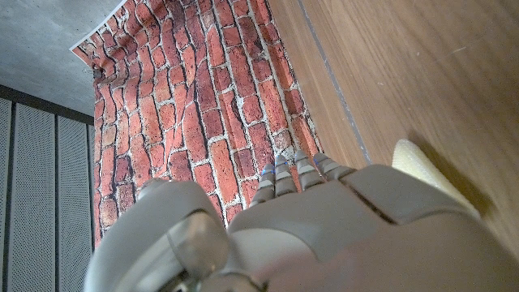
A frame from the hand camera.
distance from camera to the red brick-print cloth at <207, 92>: 61.3 centimeters.
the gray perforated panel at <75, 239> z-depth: 109.1 centimeters.
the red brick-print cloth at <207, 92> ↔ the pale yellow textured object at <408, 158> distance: 57.6 centimeters.
